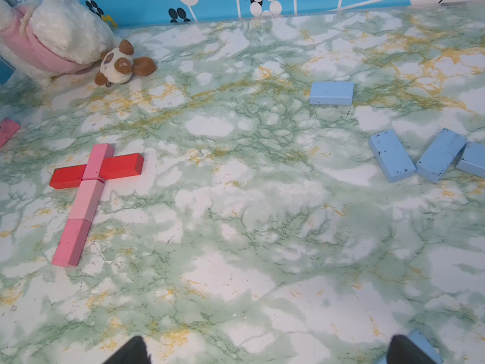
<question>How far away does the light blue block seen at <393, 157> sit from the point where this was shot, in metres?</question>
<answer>0.301 m.</answer>
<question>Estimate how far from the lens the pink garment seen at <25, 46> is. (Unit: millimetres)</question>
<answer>434 mm.</answer>
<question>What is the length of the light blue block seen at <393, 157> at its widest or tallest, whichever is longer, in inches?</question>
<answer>2.5 in.</answer>
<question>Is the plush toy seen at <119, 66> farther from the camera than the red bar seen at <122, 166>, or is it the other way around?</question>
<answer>The plush toy.</answer>
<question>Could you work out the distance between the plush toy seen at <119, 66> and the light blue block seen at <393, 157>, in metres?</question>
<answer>0.475 m.</answer>
